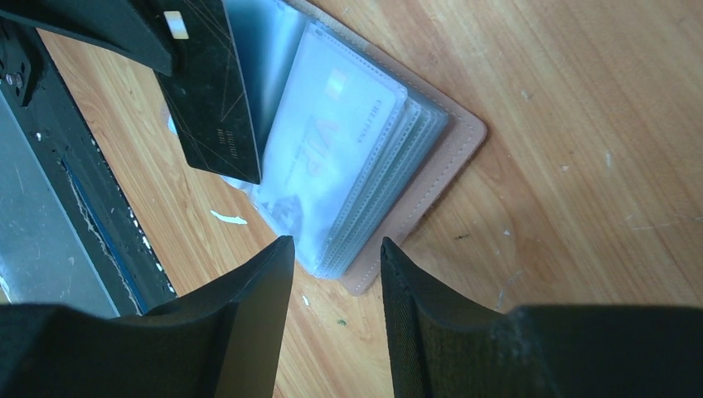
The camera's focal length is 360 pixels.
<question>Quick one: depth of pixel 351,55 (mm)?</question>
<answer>131 mm</answer>
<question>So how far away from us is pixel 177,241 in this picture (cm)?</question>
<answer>26.5 cm</answer>
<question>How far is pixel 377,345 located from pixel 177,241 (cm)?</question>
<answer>17.0 cm</answer>
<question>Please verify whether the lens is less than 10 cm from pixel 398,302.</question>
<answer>yep</answer>
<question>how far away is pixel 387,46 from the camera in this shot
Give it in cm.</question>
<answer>14.0 cm</answer>
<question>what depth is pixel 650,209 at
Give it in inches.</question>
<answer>4.3 in</answer>
